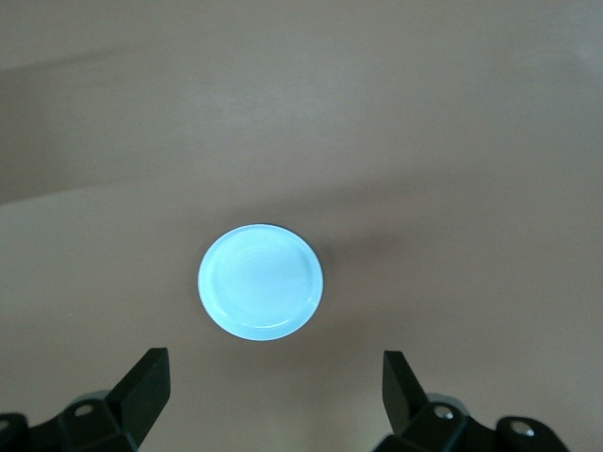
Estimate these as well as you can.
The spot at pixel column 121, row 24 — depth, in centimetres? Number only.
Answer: 48.4
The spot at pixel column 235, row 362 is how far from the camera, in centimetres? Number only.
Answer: 59.0
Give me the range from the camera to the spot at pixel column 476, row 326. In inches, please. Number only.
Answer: 23.0
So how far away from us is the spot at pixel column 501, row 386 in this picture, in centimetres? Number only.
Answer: 60.9
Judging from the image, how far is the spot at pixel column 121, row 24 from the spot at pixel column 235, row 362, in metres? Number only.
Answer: 0.520
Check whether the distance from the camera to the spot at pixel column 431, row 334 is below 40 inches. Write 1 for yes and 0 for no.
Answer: 1
